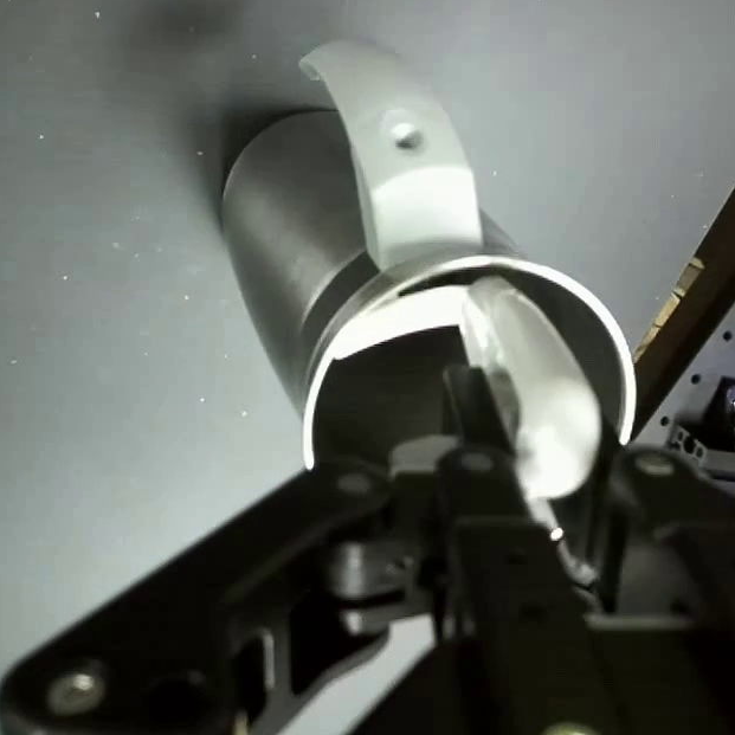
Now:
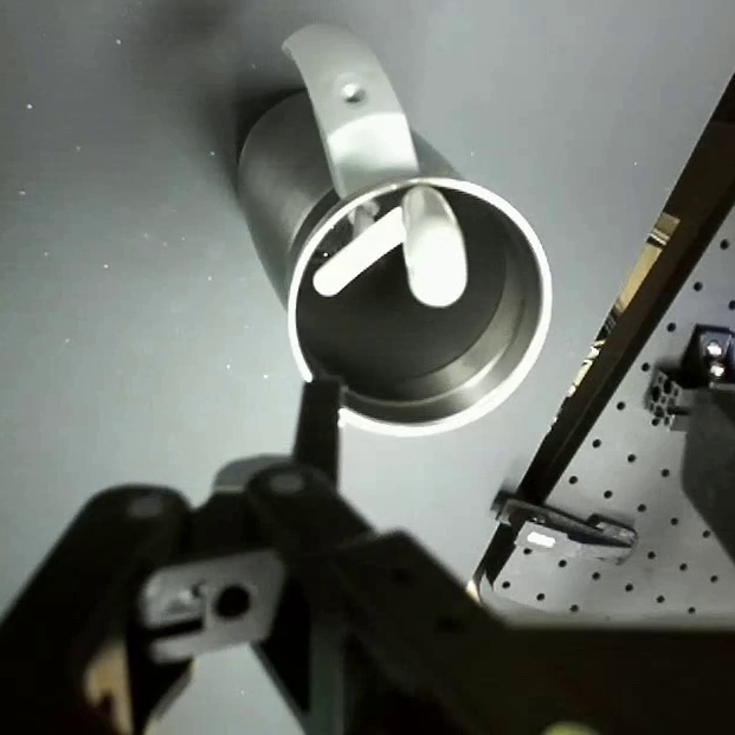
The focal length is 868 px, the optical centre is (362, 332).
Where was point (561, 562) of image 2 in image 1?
hidden
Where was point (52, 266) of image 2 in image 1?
[2, 276]
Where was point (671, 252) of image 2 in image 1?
[696, 299]
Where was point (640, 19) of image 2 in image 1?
[692, 36]
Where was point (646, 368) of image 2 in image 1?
[666, 422]
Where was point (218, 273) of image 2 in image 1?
[196, 293]
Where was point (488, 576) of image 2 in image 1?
hidden
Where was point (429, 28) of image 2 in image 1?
[458, 29]
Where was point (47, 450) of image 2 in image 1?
out of view
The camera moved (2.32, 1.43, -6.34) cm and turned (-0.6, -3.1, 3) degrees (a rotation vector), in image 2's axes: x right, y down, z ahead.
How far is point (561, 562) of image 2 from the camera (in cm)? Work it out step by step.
In image 1: hidden, so can't triangulate
Estimated depth ≈ 60.5 cm
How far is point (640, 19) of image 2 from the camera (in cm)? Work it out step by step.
In image 1: (692, 36)
Lens distortion: small
Corrected for the turn = (692, 36) rotated by (0.6, 3.1, -3) degrees = (732, 1)
Parallax in x = 732 − 640 = 92 px
Pixels from centre = 732 − 362 = 370 px
Depth = (focal length × move right − pixels from centre × move ahead) / parallax = (868 × 2.32 − 370 × (-6.34)) / 92 = (2013.76 − (-2345.8)) / 92 = 4359.56 / 92 = 47.4 cm
